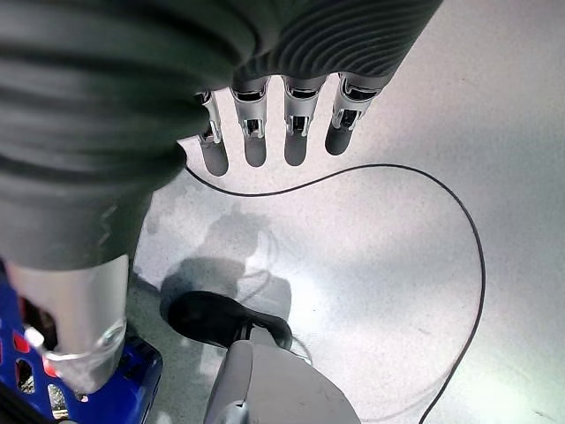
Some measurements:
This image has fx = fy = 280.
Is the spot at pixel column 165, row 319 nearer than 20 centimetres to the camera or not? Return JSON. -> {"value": false}
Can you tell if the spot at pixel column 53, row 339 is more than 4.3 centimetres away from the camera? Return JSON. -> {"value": true}
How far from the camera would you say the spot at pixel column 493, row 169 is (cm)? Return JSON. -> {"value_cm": 56.7}
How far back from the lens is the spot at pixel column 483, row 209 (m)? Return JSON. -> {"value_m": 0.554}
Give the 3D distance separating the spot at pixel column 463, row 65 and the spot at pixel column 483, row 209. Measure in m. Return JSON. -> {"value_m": 0.308}
